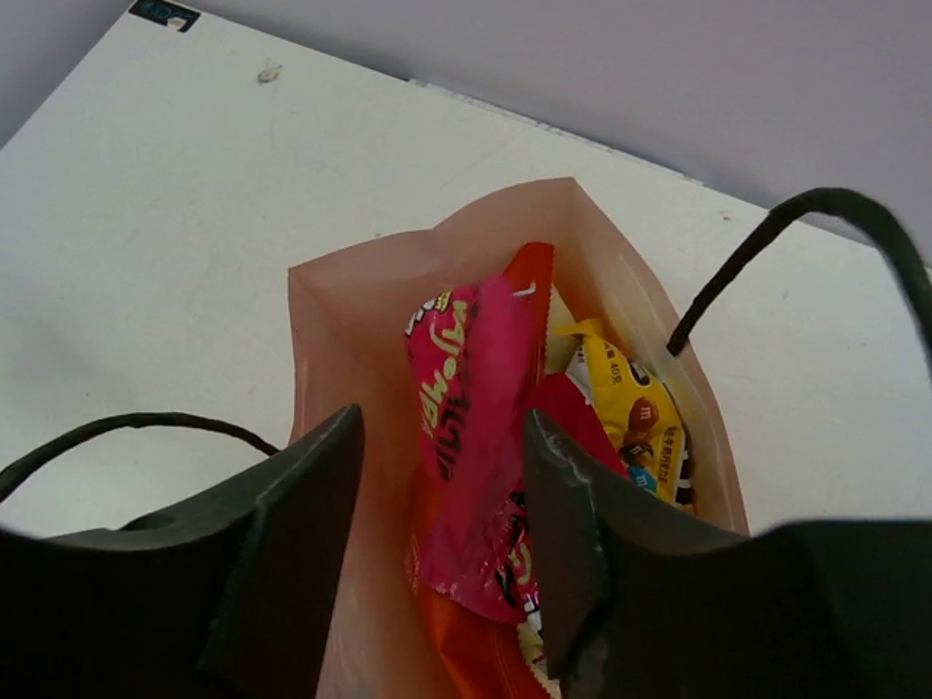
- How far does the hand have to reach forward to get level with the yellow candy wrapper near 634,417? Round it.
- 0.02 m.
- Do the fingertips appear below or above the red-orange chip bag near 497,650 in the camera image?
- The fingertips appear above the red-orange chip bag near 497,650 in the camera image.
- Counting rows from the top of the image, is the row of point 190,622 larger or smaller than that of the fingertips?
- The row number is larger for point 190,622.
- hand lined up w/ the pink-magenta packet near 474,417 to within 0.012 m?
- no
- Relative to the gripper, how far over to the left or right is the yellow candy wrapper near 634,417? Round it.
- Probably 0.06 m right.
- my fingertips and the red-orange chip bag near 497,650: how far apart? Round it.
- Approximately 0.10 m.
